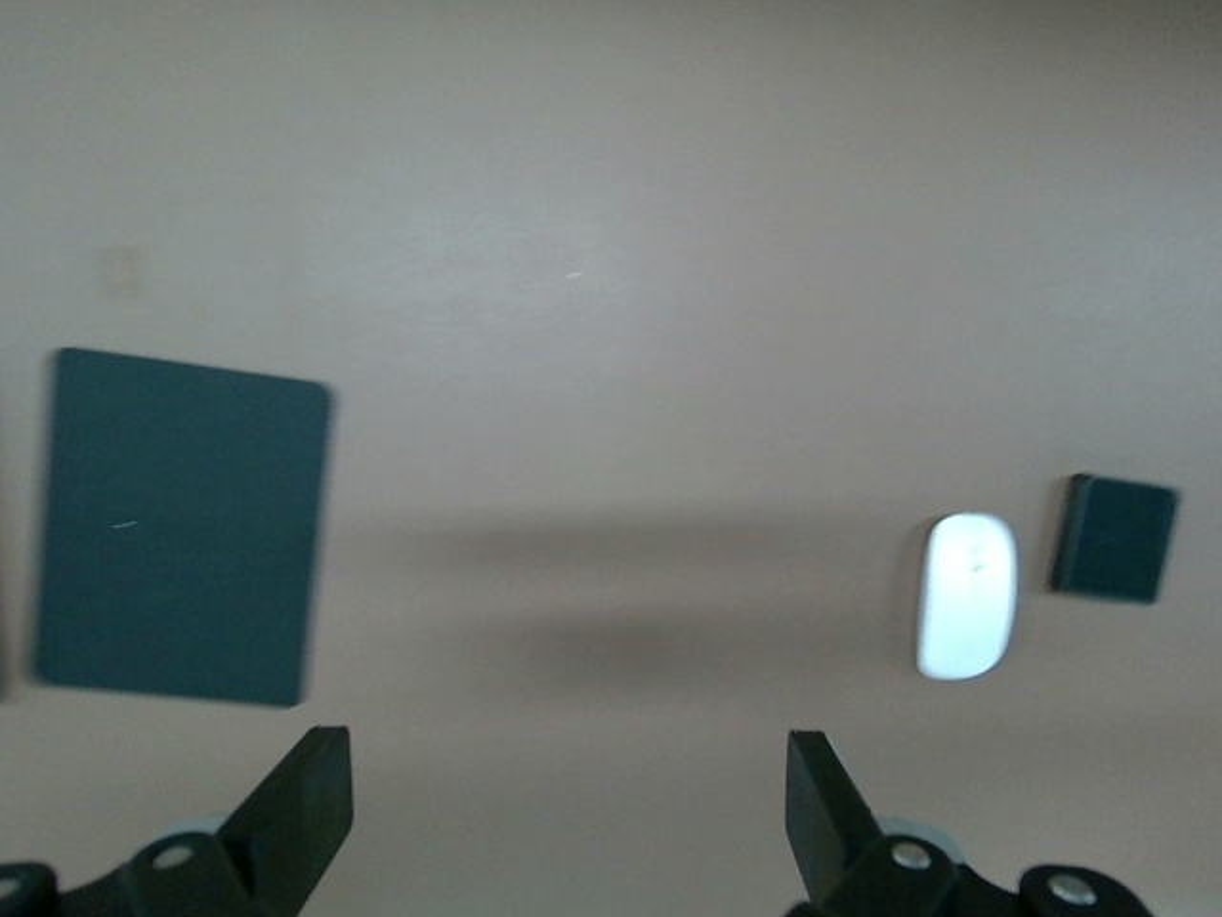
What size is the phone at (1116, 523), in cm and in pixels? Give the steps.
Actual span ≈ 8.3 cm
Endpoints: (1104, 599), (1124, 481)
Span in pixels = sqrt((1124 - 1104)^2 + (599 - 481)^2) = 120 px
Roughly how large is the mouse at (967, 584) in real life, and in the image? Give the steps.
Actual span ≈ 11.5 cm
Endpoints: (967, 512), (967, 679)
Span in pixels = 679 - 512 = 167 px
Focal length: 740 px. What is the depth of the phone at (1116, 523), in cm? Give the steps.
Depth = focal length * actual span / span in pixels = 740 * 8.3 / 120 = 51.2 cm
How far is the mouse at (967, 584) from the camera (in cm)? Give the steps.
Depth = focal length * actual span / span in pixels = 740 * 11.5 / 167 = 51.0 cm
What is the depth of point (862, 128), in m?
0.462
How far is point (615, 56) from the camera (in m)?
0.442
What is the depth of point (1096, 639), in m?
0.518
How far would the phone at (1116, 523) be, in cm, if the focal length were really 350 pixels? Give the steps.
Depth = focal length * actual span / span in pixels = 350 * 8.3 / 120 = 24.2 cm
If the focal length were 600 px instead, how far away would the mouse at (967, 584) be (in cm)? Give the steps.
Depth = focal length * actual span / span in pixels = 600 * 11.5 / 167 = 41.3 cm
